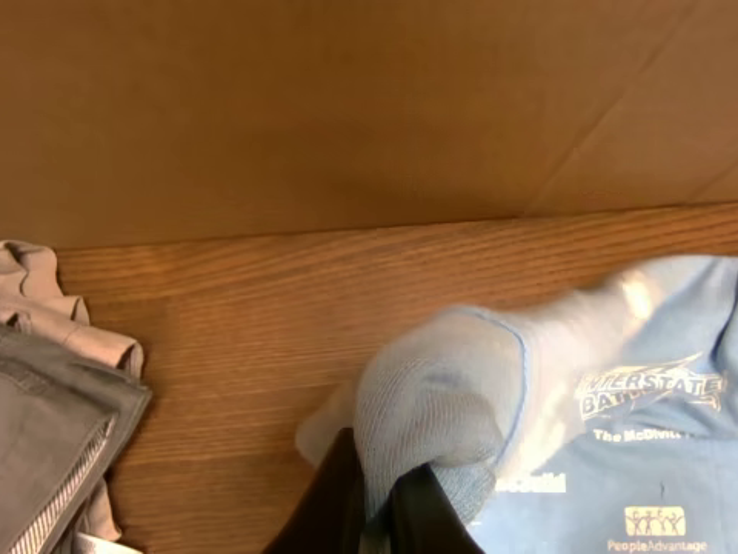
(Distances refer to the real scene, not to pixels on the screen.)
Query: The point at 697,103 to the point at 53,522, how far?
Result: 42.2 cm
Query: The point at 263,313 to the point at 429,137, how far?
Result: 18.7 cm
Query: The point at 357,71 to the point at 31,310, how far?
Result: 27.6 cm
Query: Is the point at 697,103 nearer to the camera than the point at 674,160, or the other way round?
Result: the point at 697,103
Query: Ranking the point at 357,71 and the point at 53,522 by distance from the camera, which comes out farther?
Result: the point at 53,522
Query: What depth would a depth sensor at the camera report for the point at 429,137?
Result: 27.8 cm
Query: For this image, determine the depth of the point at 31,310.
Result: 33.8 cm
